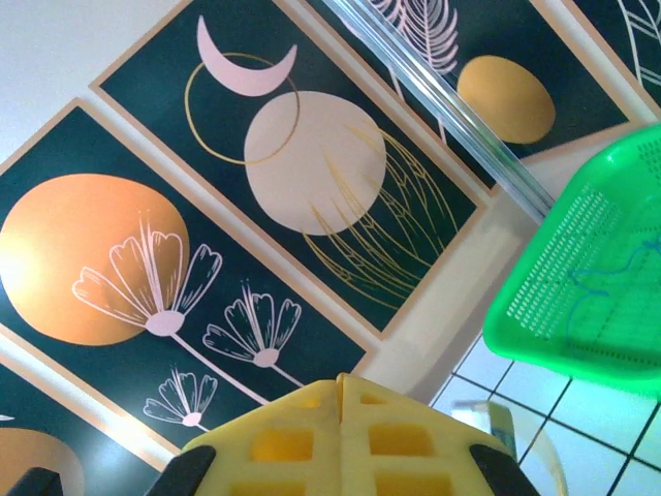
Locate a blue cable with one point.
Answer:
(608, 275)

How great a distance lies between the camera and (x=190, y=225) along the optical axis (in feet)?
2.14

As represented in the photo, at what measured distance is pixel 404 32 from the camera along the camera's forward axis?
0.71 meters

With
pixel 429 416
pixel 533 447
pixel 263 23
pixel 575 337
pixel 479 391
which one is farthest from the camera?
pixel 263 23

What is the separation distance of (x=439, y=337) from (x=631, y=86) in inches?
18.89

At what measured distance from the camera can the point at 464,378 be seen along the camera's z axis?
645mm

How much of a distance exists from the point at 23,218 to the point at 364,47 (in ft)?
2.03

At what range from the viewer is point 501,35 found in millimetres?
590

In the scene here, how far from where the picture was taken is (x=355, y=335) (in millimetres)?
721

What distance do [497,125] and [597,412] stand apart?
507 millimetres

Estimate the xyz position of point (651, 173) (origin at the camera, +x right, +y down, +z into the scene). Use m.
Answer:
(0.450, -0.111, 0.567)

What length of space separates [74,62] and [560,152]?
79.1cm

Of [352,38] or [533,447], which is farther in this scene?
[352,38]

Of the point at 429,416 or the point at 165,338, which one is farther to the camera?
the point at 165,338

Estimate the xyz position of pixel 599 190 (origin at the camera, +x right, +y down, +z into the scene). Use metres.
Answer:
(0.395, -0.090, 0.593)

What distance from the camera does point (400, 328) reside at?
2.433 feet

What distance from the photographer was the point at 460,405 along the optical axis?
25.8cm

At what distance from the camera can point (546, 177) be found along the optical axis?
76.0 cm
